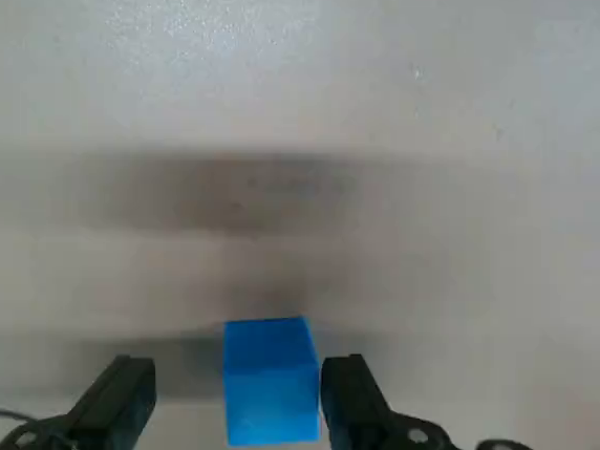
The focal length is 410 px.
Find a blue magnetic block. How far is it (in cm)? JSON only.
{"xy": [270, 381], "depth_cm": 14.2}
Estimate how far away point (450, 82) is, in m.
0.148
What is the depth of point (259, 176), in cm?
15.5
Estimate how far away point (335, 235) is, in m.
0.164
